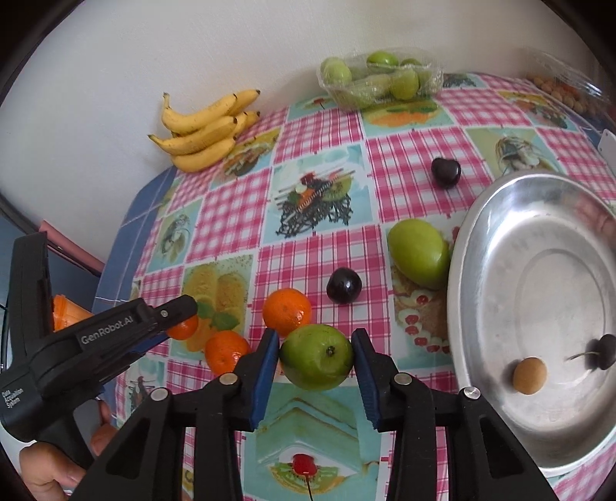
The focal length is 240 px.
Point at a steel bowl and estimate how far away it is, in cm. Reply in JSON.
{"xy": [503, 288], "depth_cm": 13.2}
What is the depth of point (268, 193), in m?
0.272
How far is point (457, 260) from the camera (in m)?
0.127
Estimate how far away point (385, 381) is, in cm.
7.5
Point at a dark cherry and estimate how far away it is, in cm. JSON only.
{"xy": [345, 282], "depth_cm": 16.5}
